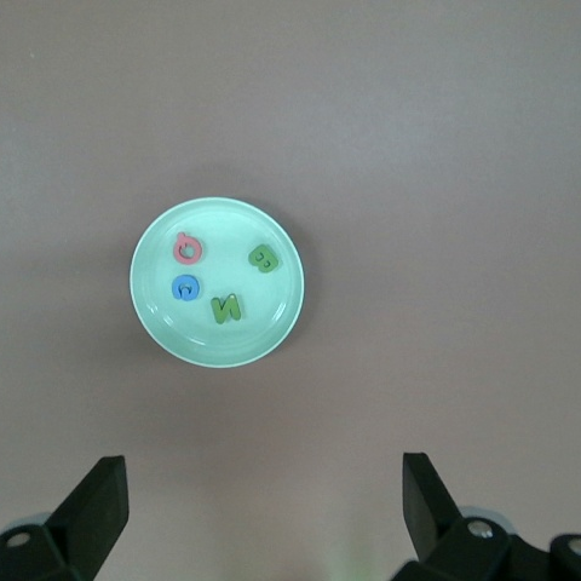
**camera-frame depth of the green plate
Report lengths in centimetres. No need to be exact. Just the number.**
55

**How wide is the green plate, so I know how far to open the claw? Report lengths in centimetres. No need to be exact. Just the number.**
20

